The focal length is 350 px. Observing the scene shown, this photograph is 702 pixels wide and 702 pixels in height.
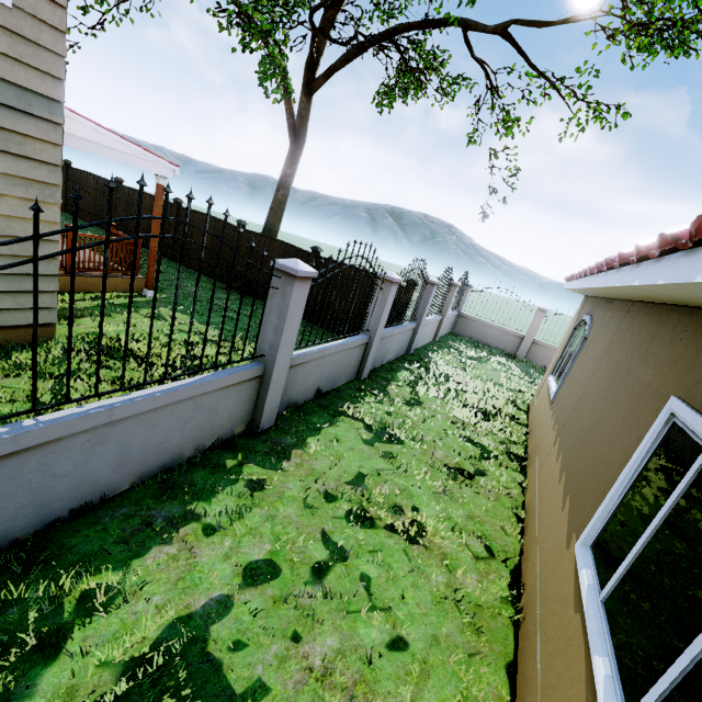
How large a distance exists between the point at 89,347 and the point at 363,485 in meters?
4.85

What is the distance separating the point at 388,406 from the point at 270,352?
315cm

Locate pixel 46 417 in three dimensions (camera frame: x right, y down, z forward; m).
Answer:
(-2.26, 0.49, 2.60)

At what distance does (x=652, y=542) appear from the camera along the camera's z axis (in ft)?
6.58

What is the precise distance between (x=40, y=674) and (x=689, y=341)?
4781mm

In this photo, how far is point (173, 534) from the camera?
3.08 metres

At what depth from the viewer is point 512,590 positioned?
11.9ft

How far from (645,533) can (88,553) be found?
3917mm

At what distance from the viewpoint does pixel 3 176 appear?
169 inches

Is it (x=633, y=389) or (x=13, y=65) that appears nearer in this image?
(x=633, y=389)

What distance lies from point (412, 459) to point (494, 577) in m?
1.92

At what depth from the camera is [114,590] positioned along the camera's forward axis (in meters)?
2.59

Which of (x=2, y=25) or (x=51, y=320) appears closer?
(x=2, y=25)

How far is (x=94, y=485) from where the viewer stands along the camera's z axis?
3.10 meters

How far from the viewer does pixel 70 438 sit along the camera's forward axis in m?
2.74

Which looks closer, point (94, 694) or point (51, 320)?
point (94, 694)

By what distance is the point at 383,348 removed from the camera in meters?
8.68

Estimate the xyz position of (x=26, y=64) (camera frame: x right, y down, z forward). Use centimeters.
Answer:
(-378, -334, 409)

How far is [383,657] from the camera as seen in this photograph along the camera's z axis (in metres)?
2.70

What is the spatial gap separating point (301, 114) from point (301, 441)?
10.3 meters

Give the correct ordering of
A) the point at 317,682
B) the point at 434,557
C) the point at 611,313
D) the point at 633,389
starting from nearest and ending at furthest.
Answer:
the point at 317,682 < the point at 633,389 < the point at 434,557 < the point at 611,313

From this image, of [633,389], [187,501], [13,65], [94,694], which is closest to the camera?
[94,694]

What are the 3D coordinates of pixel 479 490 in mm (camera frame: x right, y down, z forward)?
(1889, 2050, 5145)
